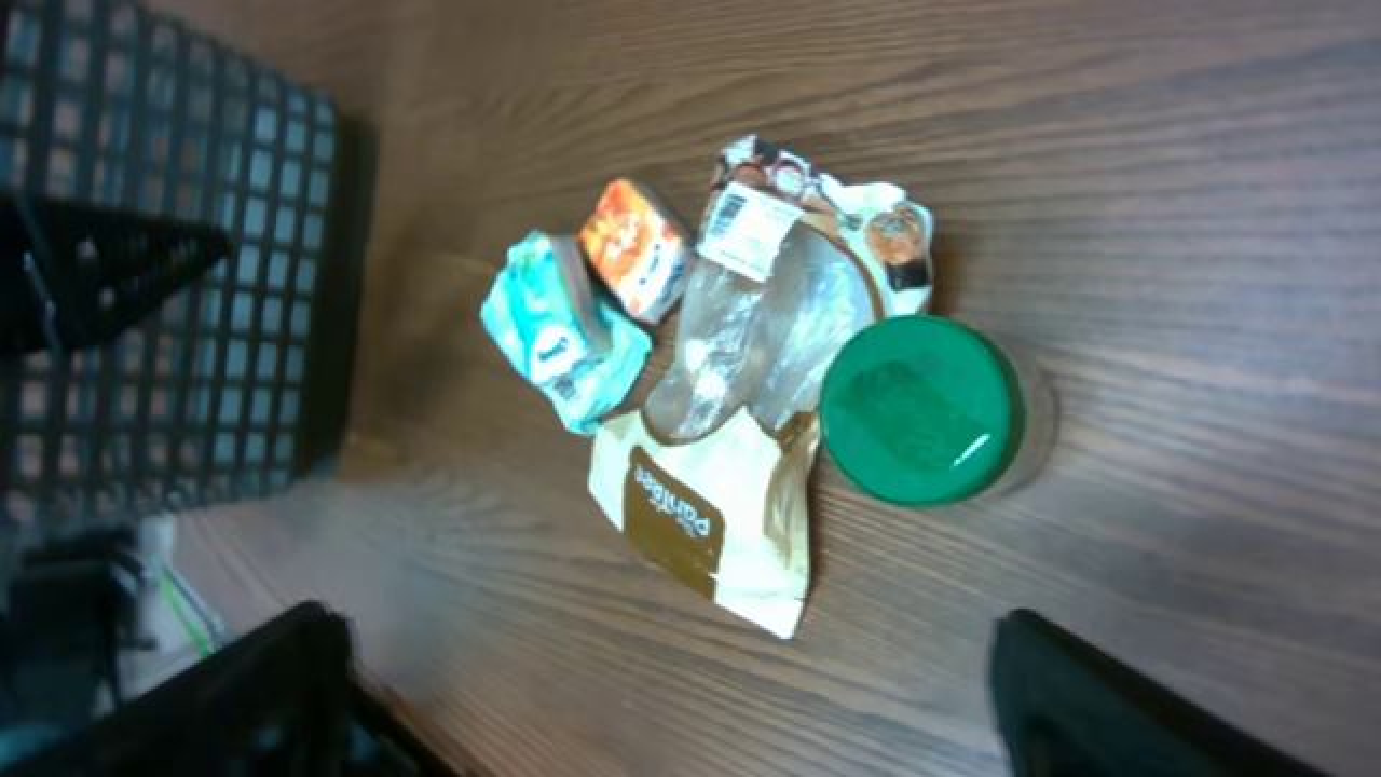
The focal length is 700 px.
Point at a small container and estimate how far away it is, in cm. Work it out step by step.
Pixel: (937, 409)
Edges: (937, 318), (937, 506)
Span in the image = 506 - 318 = 188 px
Actual span ≈ 6.2 cm
Depth = focal length * actual span / span in the image = 700 * 6.2 / 188 = 23.1 cm
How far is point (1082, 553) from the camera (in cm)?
27.5
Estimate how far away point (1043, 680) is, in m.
0.08
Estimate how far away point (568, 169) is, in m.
0.47
